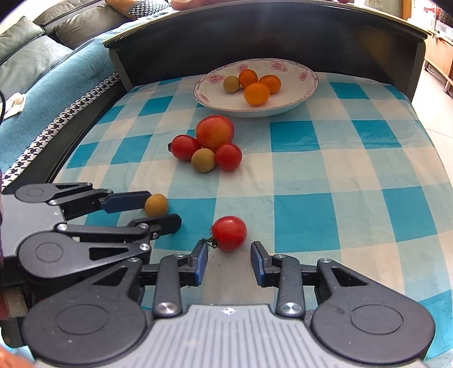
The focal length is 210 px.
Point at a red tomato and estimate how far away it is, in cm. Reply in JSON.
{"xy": [229, 233], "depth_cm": 14.3}
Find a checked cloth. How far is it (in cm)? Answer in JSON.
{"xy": [326, 181], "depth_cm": 19.6}
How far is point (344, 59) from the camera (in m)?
0.276
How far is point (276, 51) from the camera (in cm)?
30.6
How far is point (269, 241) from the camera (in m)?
0.176
